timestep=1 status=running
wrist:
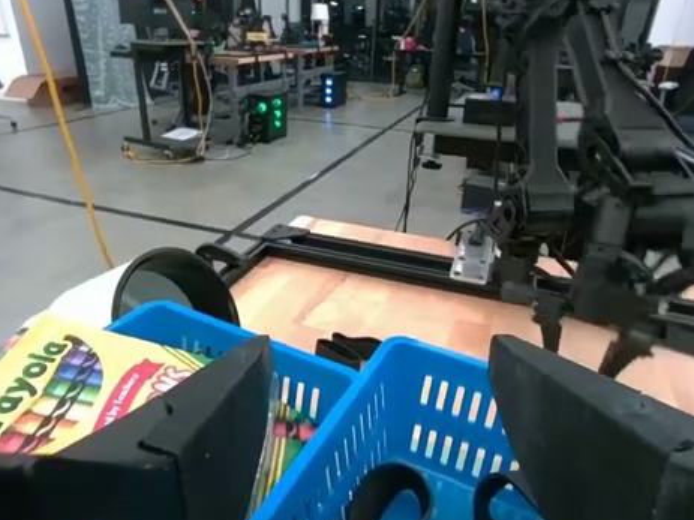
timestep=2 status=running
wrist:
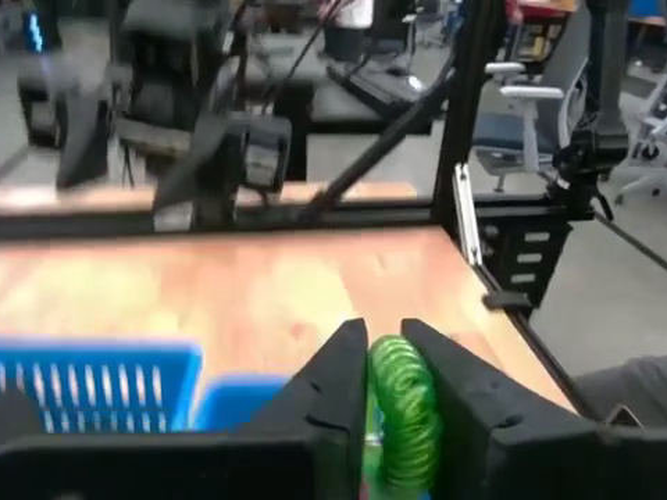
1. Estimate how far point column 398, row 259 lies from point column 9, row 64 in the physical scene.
581.4cm.
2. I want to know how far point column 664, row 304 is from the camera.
191.2cm.
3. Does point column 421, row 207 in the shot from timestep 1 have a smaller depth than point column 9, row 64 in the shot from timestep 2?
Yep.
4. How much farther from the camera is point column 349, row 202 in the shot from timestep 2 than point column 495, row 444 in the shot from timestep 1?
54.1cm.
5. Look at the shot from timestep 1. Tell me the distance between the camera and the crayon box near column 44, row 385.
16.6cm.
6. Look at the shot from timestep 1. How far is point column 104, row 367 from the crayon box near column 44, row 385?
2.0cm.
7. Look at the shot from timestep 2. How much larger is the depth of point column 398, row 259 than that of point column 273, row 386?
46.0cm.
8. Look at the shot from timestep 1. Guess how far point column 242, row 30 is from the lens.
492.5cm.
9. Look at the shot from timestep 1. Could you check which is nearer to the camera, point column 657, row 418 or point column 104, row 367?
Point column 657, row 418.
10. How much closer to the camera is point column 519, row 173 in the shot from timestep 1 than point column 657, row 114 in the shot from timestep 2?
204.7cm.
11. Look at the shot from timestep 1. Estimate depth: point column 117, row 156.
422.8cm.
